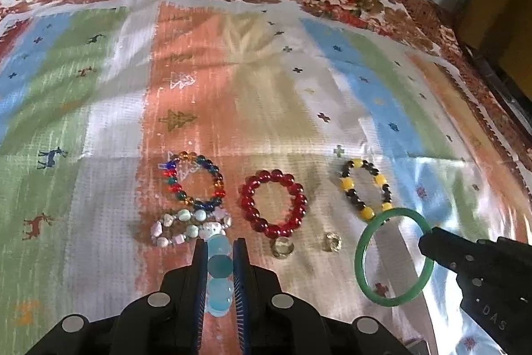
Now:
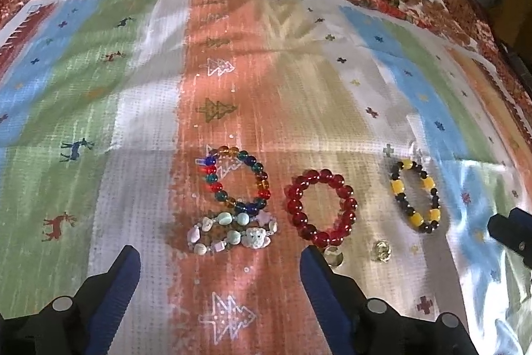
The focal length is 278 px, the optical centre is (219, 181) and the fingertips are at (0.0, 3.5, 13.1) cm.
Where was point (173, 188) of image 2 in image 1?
[138, 190]
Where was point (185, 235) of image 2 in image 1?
[149, 230]
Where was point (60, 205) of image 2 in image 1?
[38, 208]
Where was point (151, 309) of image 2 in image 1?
[121, 296]
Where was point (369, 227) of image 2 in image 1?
[319, 220]
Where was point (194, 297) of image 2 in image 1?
[159, 285]
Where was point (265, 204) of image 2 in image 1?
[221, 202]
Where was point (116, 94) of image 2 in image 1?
[87, 106]
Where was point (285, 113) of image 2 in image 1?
[241, 121]
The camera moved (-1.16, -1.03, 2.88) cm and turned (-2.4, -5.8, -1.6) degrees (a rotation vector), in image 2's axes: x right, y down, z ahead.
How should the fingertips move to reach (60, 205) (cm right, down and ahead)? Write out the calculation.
Match in image 1: (38, 208)
Lens distortion: too large to triangulate
Estimated depth ≈ 21.9 cm
Right of the camera ≈ -14.2 cm
Down from the camera ≈ 2.1 cm
From the fingertips = (right, down, depth) − fingertips = (-14.2, 2.1, 21.9) − (0.0, 3.5, 13.1) = (-14.2, -1.4, 8.8) cm
Between the fingers? no
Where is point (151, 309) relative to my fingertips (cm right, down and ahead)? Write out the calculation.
Match in image 1: (121, 296)
Lens distortion: significant, but it mostly cancels in the depth
Without the rotation = (121, 296) rotated by (2.4, 5.8, 1.6) degrees = (150, 277)
Disparity in y = 277 − 309 = -32 px
Pixels from centre = 277 − 181 = 96 px
Depth = (focal length × move down − pixels from centre × move ahead) ÷ disparity = (278 × (-1.03) − 96 × 2.88) ÷ (-32) = (-286.34 − 276.48) ÷ (-32) = -562.82 ÷ (-32) = 17.6 cm
Right of the camera ≈ -4.8 cm
Down from the camera ≈ 8.9 cm
From the fingertips = (right, down, depth) − fingertips = (-4.8, 8.9, 17.6) − (0.0, 3.5, 13.1) = (-4.8, 5.4, 4.5) cm
Between the fingers? no
